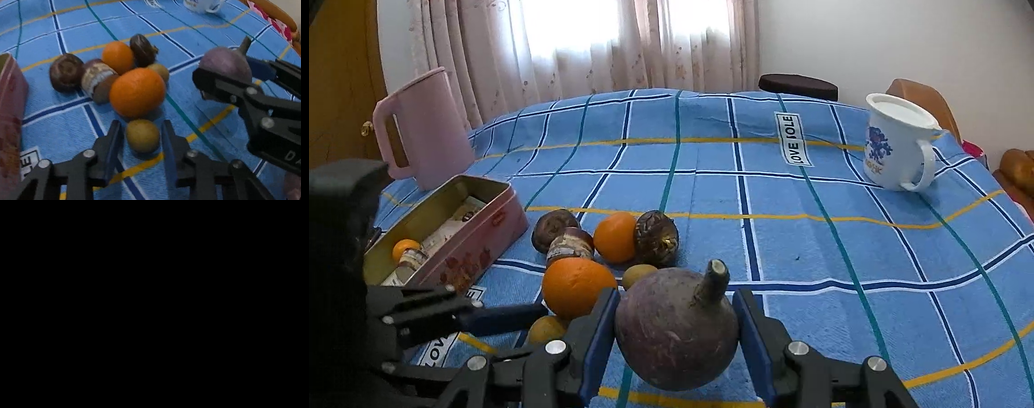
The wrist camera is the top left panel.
Looking at the picture, what's the actual width of the small yellow-green fruit at (143, 135)?
=> 2.5 cm
i need the depth for the small yellow-green fruit at (143, 135)
=> 10.6 cm
